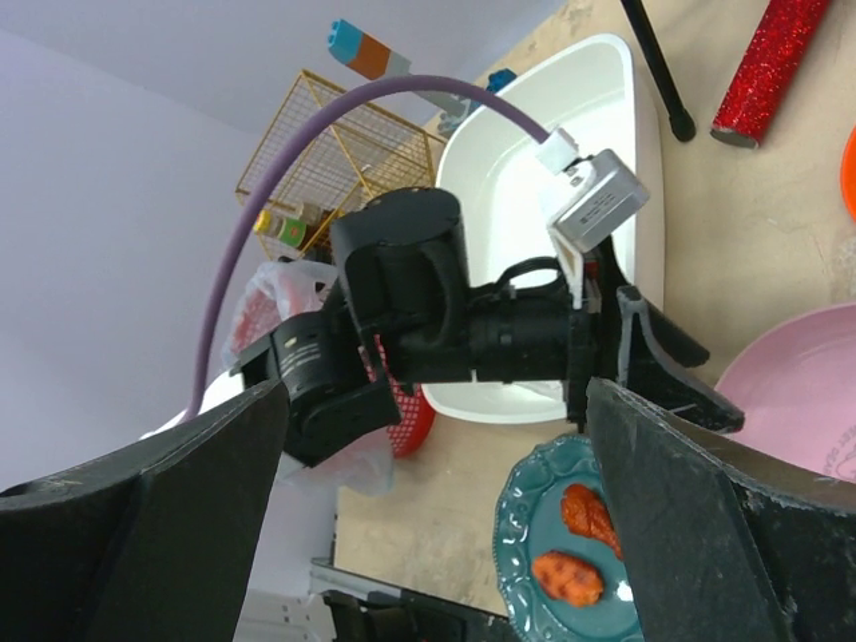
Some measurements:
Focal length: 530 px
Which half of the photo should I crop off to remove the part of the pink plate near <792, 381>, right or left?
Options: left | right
right
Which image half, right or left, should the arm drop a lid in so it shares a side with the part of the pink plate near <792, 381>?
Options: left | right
right
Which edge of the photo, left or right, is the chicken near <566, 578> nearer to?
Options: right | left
right
